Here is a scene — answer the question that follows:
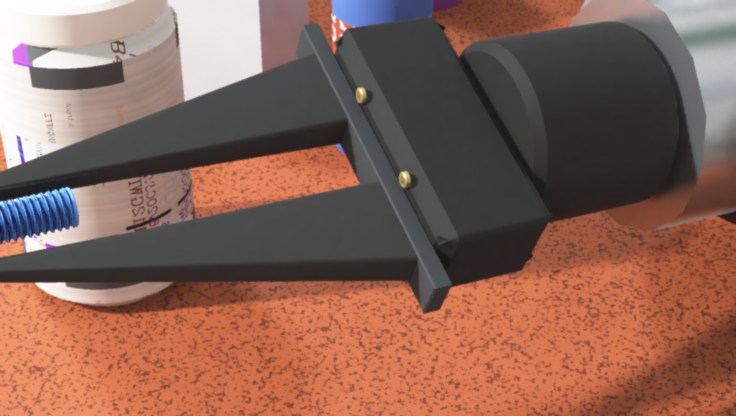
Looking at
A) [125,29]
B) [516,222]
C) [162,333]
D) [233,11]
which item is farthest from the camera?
[233,11]

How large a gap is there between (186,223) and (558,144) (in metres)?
0.114

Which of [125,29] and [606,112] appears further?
[125,29]

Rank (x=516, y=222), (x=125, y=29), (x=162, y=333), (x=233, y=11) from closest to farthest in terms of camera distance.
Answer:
1. (x=516, y=222)
2. (x=125, y=29)
3. (x=162, y=333)
4. (x=233, y=11)

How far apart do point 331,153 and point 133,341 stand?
0.495ft

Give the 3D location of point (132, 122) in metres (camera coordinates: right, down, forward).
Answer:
(-0.069, -0.025, 0.363)

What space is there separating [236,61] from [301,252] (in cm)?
24.2

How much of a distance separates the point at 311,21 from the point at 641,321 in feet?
0.969

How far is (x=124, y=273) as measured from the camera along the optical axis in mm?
335

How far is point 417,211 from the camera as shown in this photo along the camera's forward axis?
362 mm

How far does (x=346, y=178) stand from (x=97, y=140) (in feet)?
0.675

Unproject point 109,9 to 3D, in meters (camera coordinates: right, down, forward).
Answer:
(-0.085, -0.065, 0.407)

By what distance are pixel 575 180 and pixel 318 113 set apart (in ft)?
0.267

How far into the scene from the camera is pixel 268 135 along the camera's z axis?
1.217 ft

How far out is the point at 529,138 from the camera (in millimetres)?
373

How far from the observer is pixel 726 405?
1.408ft

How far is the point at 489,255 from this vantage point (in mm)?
366

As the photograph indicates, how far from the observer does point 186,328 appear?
46.4 centimetres

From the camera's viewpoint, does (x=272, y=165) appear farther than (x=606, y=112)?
Yes

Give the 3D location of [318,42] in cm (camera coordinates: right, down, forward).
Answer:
(-1.6, -5.3, 39.7)

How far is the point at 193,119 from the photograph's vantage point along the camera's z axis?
1.210ft

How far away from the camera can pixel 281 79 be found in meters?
0.385

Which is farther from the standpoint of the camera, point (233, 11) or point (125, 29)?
point (233, 11)
